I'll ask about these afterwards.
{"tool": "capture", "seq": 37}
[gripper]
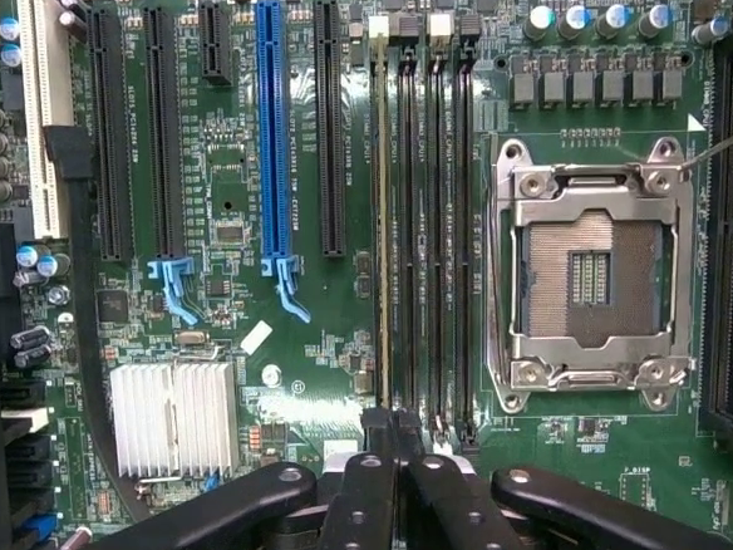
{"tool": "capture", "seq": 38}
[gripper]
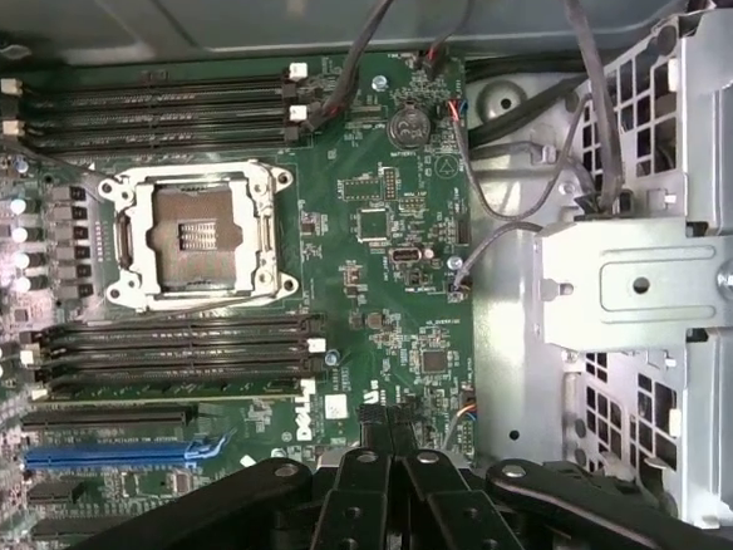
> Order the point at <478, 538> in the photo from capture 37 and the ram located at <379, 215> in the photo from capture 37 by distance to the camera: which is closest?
point at <478, 538> in the photo from capture 37
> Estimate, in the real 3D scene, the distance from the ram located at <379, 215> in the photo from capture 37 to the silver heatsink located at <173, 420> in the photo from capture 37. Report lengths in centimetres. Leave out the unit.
11.1
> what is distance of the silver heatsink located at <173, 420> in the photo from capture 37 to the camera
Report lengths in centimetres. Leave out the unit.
18.9
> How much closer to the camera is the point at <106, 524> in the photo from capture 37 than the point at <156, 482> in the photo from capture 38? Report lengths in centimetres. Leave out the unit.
7.2
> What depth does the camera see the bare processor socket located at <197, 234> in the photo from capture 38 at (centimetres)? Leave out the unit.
25.9
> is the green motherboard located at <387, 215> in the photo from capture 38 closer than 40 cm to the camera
Yep
